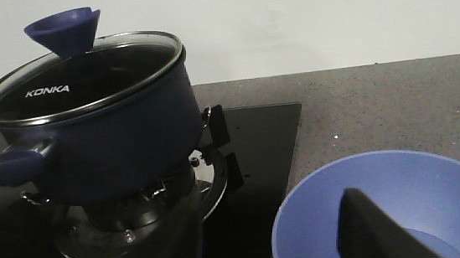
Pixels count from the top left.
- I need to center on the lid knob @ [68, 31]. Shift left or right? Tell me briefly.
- Left, as far as I can tell.
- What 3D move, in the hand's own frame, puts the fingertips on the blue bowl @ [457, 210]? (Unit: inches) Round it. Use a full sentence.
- It's 5 in to the right, 4 in down and 6 in forward.
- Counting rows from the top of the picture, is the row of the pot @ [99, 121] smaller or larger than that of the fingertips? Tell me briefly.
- The row number is smaller for the pot @ [99, 121].
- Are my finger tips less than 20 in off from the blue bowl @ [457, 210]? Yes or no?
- Yes.
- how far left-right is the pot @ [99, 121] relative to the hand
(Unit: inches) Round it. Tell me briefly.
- 5 in to the left or so.
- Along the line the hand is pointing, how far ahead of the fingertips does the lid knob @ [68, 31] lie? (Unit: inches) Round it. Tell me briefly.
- About 10 in, forward only.
